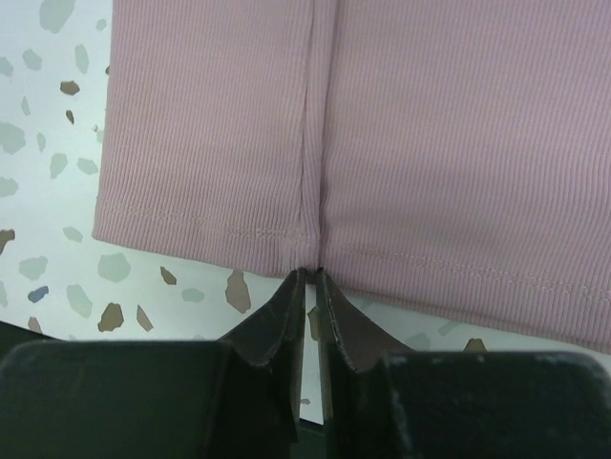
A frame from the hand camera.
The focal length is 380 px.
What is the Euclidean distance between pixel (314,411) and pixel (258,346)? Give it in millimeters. ~111 millimeters
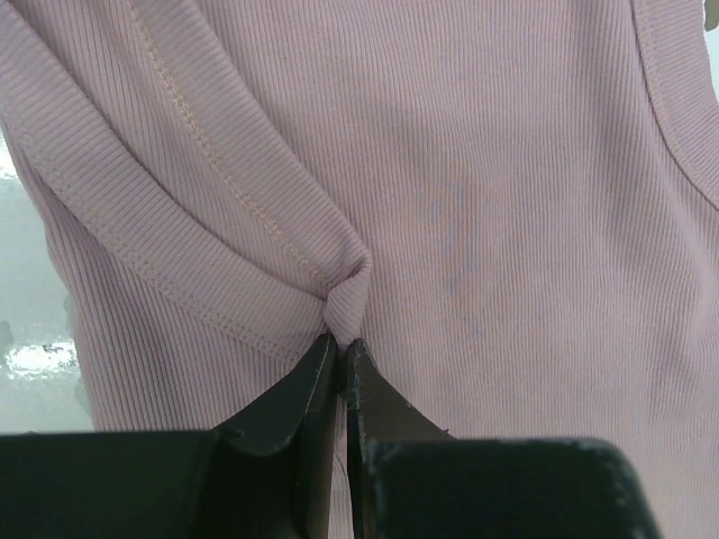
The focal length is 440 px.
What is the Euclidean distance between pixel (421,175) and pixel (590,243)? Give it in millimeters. ~74 millimeters
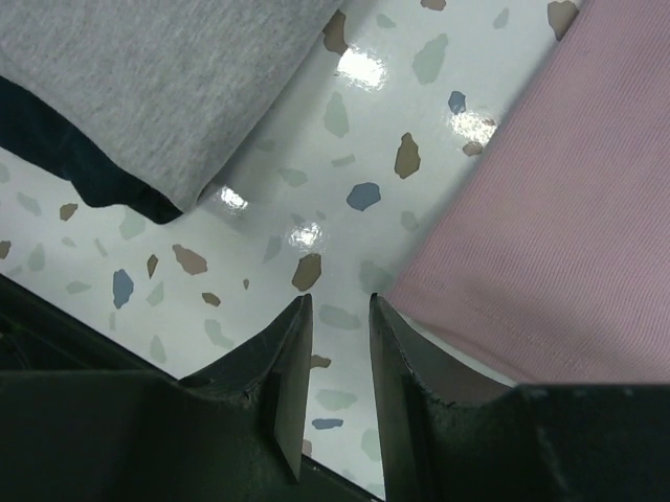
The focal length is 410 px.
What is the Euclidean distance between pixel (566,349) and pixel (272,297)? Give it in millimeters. ~141 millimeters
